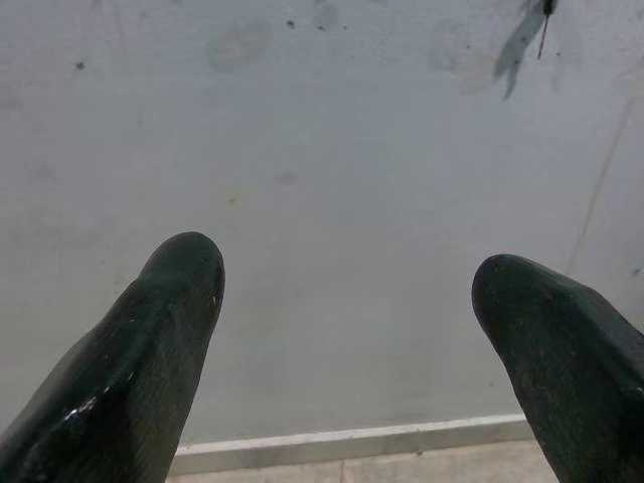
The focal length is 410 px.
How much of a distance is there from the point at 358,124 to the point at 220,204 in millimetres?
215

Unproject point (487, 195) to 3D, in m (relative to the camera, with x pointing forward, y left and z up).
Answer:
(0.602, -0.238, 0.070)

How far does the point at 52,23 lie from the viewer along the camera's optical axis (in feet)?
1.43

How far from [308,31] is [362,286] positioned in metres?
0.38

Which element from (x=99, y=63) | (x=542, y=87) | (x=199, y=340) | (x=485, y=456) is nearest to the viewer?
(x=199, y=340)

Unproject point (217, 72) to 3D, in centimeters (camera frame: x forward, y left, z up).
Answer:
(47.5, 12.7, 19.9)

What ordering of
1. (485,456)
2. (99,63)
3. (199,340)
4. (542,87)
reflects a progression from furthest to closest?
(485,456) → (542,87) → (99,63) → (199,340)

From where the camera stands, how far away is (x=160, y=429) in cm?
6.7

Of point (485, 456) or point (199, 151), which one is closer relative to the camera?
point (199, 151)

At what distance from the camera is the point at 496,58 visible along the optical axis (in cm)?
50.6

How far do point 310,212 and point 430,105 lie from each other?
0.21 m

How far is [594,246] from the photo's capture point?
0.68 m

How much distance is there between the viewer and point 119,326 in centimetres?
6.4

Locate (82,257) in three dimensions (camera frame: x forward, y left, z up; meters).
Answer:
(0.584, 0.352, -0.020)

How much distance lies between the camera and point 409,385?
2.663ft

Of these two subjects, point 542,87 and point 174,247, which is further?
point 542,87

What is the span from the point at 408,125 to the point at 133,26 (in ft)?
1.12

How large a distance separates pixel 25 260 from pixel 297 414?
0.55 m

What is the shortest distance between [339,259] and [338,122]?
0.687 ft

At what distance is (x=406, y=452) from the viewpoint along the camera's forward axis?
89.8 cm

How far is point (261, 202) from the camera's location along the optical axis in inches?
22.29

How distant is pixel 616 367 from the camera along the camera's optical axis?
0.06 metres

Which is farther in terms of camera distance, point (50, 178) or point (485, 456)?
point (485, 456)
